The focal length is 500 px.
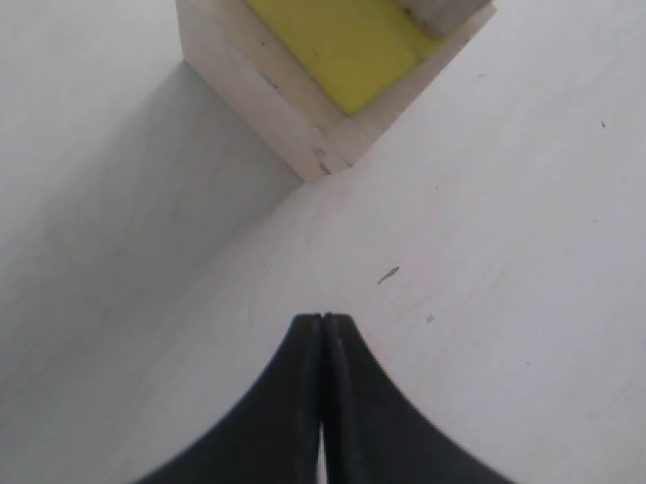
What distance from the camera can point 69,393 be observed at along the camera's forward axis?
0.737ft

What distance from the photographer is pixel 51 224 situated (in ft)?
0.719

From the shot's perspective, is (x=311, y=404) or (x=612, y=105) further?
(x=612, y=105)

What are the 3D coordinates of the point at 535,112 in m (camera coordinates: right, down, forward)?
(0.115, -0.070, 0.273)

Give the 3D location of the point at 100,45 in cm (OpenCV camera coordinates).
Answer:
(-9.7, -8.6, 21.9)

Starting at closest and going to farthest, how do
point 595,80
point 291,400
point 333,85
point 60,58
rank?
1. point 291,400
2. point 333,85
3. point 60,58
4. point 595,80

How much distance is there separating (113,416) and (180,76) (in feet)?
0.508

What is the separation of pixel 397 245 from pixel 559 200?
97mm

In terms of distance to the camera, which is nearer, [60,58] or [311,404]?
[311,404]

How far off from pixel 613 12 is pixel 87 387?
333 millimetres

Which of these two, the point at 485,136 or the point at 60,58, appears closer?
the point at 60,58

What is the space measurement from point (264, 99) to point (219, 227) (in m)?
0.076

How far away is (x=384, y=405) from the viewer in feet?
0.262

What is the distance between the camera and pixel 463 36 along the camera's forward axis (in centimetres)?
17.4

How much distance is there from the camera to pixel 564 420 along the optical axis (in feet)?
0.940

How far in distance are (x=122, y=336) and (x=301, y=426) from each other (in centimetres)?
17.8

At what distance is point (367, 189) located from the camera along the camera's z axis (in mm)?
253

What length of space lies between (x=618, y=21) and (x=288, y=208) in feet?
0.711

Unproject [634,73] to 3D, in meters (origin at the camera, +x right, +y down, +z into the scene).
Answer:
(0.177, -0.096, 0.287)

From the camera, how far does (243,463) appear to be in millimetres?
63

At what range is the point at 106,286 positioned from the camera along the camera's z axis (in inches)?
8.88

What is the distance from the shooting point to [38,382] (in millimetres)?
221

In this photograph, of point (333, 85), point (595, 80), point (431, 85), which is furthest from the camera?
point (595, 80)
